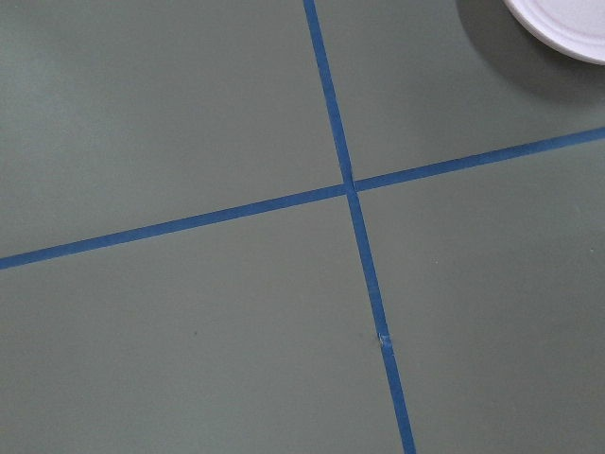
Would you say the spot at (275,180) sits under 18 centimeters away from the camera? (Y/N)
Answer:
N
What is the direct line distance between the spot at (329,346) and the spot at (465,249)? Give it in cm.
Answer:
~14.6 centimeters
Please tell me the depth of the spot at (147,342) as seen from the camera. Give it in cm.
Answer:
~39.2 centimeters
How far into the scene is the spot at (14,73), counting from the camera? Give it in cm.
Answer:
~41.4 centimeters
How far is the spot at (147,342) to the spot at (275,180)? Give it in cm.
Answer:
~18.4 centimeters
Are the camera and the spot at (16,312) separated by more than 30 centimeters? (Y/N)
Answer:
Y
